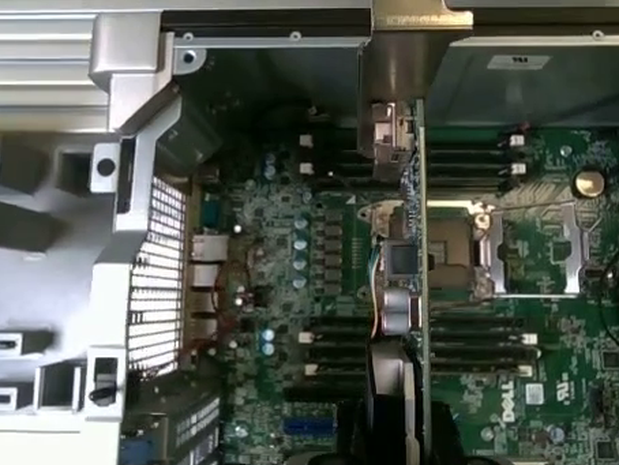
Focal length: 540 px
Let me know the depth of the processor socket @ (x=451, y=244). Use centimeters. About 37.2 centimeters.
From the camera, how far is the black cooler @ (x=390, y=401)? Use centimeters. About 12.7 centimeters.
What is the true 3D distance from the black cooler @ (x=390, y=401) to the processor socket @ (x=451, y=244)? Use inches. About 10.2 inches.
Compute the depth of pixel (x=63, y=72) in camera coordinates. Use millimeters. About 440 millimeters.
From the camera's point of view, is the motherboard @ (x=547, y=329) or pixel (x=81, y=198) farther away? Pixel (x=81, y=198).
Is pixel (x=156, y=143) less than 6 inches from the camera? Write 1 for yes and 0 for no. 0
